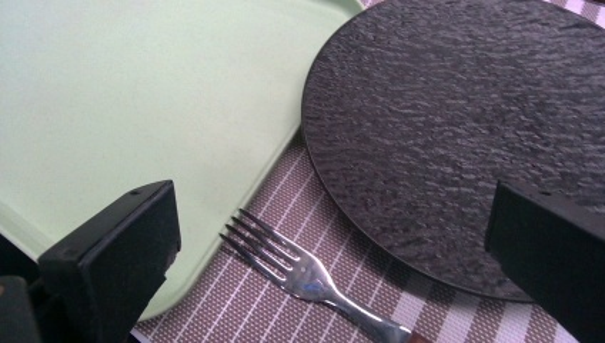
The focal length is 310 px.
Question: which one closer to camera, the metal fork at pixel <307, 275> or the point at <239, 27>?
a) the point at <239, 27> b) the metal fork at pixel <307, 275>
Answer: b

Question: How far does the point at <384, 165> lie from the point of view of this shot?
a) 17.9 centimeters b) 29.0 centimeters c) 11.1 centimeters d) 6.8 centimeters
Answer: a

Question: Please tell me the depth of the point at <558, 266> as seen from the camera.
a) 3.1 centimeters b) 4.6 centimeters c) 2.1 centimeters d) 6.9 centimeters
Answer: d

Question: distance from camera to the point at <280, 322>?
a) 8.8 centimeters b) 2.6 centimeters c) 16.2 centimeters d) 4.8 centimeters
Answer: c

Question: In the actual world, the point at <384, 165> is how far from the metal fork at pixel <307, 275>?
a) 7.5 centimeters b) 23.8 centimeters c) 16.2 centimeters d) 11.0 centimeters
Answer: a

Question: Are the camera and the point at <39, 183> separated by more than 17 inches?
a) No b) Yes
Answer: a

